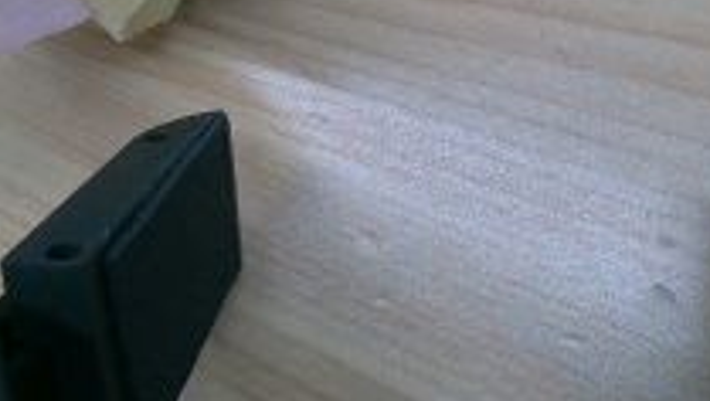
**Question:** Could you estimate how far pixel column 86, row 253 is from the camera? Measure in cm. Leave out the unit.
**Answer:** 6

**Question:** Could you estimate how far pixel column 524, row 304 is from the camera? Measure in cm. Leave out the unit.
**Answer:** 10

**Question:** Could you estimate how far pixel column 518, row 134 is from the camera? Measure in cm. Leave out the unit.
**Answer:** 11

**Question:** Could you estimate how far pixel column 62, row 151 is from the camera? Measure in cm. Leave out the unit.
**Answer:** 12

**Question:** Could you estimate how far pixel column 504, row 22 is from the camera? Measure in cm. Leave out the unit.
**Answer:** 12

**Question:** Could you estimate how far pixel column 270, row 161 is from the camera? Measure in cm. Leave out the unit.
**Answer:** 11

